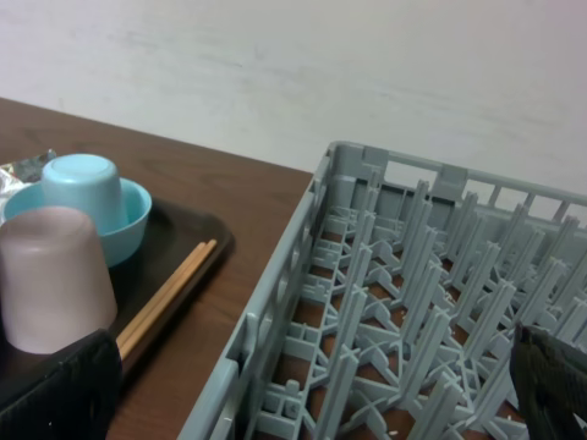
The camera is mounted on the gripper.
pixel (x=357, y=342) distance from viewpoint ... 31 cm
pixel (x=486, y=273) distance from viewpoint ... 35 cm
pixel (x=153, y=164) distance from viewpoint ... 57 cm
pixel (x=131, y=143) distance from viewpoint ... 62 cm
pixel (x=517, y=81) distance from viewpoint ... 49 cm
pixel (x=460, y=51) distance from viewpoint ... 50 cm
